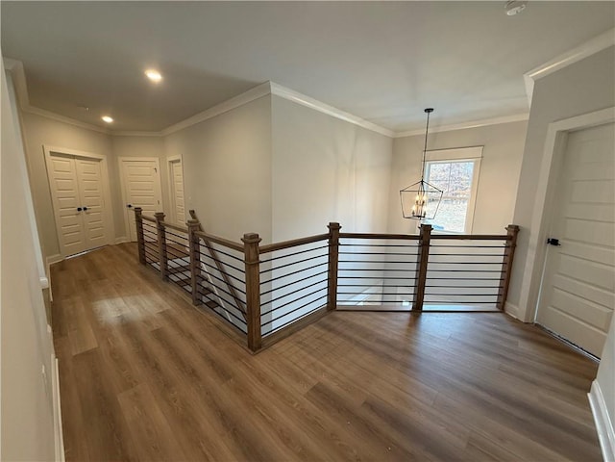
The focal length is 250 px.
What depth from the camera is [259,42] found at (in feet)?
7.11

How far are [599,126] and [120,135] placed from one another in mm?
7528

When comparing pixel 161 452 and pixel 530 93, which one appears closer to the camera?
pixel 161 452

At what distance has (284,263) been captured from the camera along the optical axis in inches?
139

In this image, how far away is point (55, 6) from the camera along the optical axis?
179 centimetres

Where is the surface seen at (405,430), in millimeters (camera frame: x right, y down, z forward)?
(594, 1203, 1512)

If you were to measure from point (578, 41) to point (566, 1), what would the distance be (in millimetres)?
675

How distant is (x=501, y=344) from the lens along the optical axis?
232 centimetres

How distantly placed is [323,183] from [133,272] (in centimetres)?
327

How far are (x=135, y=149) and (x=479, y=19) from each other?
638 centimetres

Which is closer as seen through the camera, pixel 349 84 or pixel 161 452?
pixel 161 452

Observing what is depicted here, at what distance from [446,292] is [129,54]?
5.79 metres

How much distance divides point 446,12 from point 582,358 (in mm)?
3000

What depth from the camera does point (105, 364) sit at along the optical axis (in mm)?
1993

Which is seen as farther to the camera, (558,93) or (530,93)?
(530,93)

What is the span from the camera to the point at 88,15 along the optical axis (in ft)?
6.15

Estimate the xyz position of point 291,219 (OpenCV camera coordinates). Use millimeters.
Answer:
(-220, -153, 3469)

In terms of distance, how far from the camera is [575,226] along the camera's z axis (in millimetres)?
2359

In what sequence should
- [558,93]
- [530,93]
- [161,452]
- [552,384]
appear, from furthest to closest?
[530,93]
[558,93]
[552,384]
[161,452]

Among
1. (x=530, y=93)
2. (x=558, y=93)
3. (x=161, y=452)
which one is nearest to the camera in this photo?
(x=161, y=452)

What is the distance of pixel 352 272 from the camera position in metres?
4.83

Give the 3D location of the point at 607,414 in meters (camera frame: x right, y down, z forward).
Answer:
(1.80, 1.10, 1.50)

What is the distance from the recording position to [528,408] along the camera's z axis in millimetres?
1665
